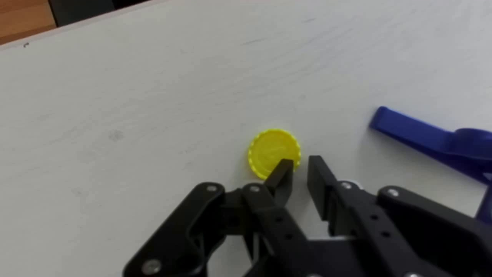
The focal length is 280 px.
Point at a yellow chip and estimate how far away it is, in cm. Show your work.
Pixel: (274, 146)
Opposite edges: (248, 160), (298, 143)
Size in the image = sqrt((298 - 248)**2 + (160 - 143)**2) = 53 px
Real size ~ 3.1 cm
Depth = focal length * real size / size in the image = 280 * 3.1 / 53 = 16.4 cm
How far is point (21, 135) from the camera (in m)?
0.16
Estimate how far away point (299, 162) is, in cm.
17.0
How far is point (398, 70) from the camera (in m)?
0.18
